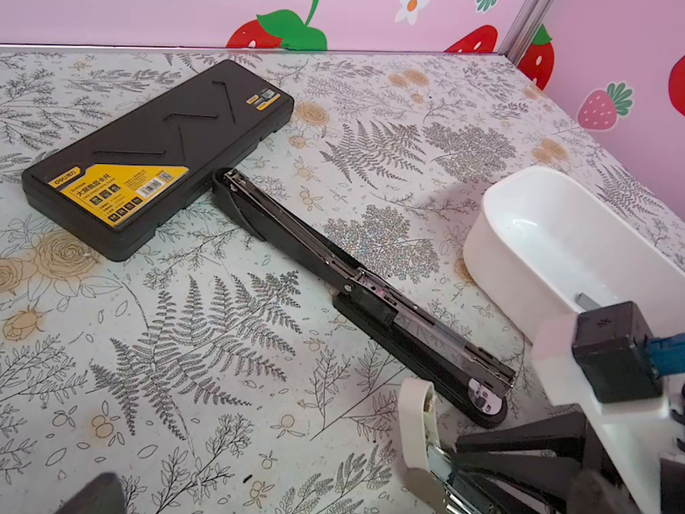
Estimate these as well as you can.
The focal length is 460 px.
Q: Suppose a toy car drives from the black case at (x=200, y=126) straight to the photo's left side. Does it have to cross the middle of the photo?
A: No
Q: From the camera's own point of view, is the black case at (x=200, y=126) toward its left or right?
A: Left
